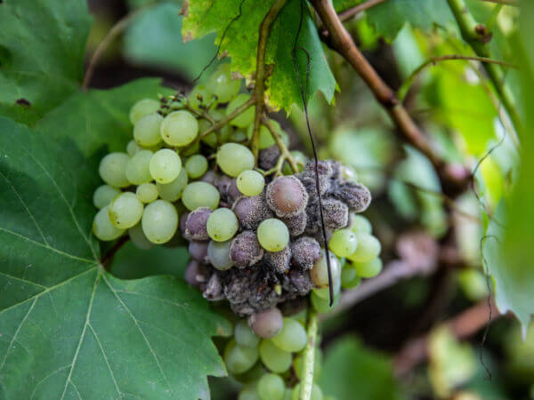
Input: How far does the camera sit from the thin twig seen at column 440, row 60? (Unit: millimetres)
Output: 295 mm
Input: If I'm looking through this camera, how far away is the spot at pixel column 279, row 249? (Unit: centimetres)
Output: 24.2 cm
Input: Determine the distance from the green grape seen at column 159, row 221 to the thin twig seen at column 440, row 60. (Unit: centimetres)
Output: 14.3 cm
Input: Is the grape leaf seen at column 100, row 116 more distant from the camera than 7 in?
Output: yes
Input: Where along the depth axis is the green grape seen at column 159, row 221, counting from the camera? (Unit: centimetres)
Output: 25.6 cm
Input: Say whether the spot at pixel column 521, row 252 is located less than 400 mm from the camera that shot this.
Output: yes
